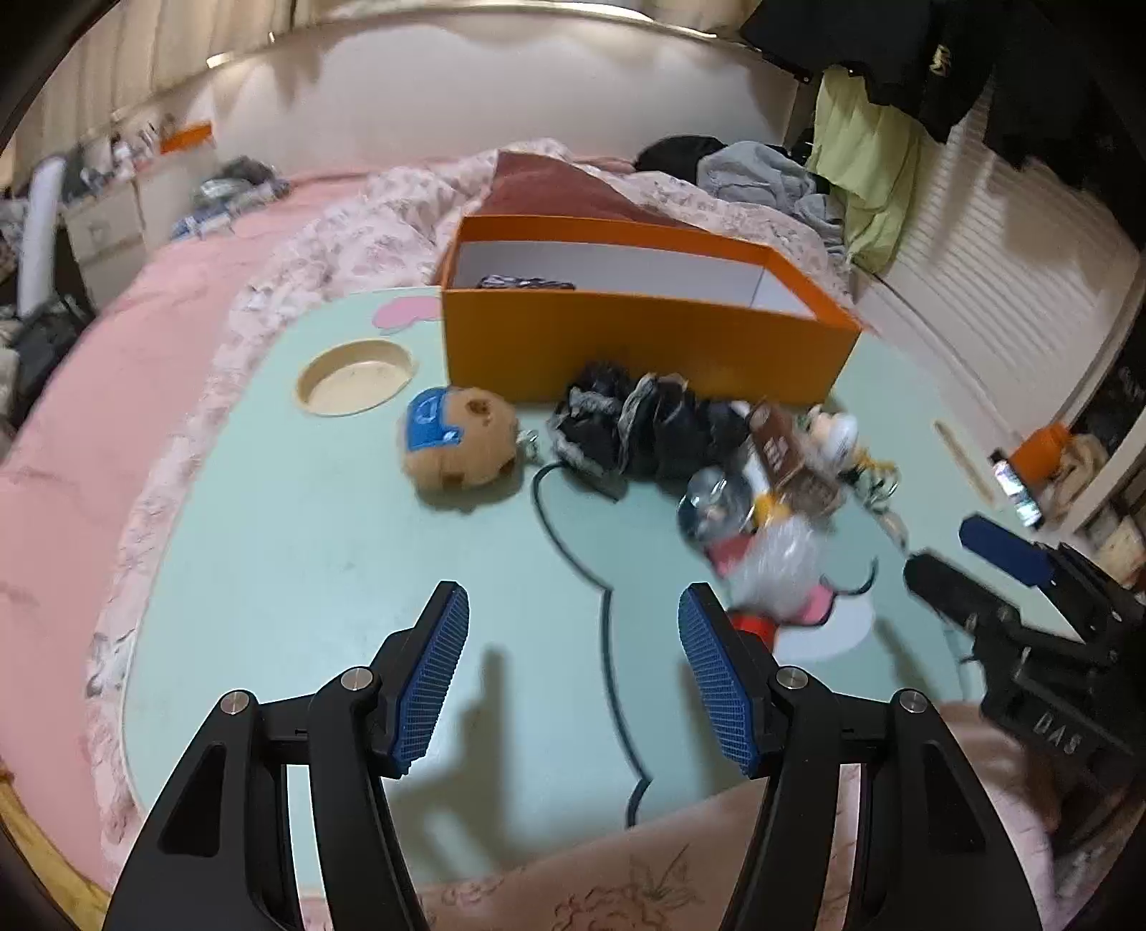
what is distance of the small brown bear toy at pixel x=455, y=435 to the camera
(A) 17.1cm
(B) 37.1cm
A

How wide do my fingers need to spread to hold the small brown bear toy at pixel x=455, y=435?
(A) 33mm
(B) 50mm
B

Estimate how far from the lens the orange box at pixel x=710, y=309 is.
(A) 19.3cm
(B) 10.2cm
A

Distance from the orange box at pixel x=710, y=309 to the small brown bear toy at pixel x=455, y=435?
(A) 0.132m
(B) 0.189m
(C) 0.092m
A

